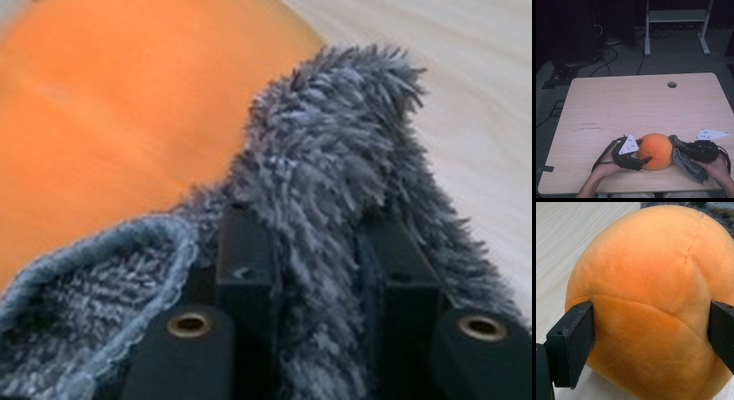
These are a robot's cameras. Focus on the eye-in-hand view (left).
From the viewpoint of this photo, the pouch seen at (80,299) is ninety-five millimetres away.
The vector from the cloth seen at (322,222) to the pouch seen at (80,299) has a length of forty-four millimetres.
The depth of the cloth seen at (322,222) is eighty-five millimetres.
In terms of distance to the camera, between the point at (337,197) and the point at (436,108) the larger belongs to the point at (436,108).
